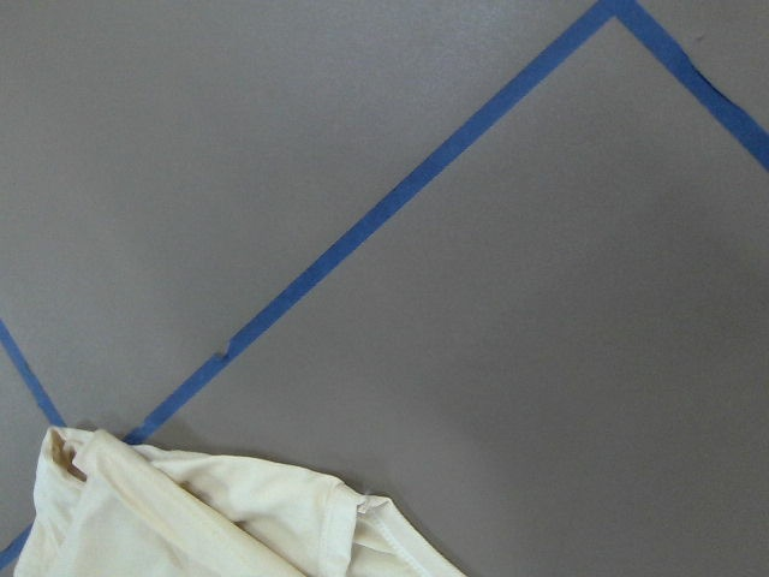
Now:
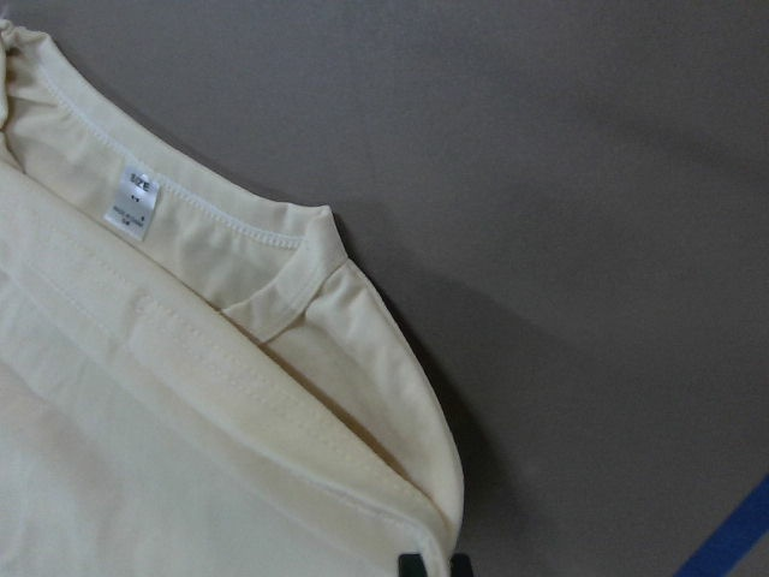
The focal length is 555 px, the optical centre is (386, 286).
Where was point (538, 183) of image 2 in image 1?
out of view
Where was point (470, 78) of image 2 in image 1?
out of view
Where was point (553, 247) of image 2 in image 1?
out of view
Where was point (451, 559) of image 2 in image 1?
out of view
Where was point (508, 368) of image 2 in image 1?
out of view
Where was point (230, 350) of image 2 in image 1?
out of view
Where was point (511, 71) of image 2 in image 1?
out of view
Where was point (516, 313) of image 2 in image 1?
out of view
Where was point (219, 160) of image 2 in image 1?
out of view
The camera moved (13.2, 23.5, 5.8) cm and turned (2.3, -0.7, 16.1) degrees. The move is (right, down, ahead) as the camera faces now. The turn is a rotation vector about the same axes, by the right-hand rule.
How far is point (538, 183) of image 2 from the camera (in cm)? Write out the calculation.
Same point in image 1: out of view, so can't triangulate
Depth by eye ≈ 18.7 cm
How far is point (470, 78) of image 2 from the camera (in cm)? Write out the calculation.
Same point in image 1: out of view, so can't triangulate
Depth by eye ≈ 19.0 cm
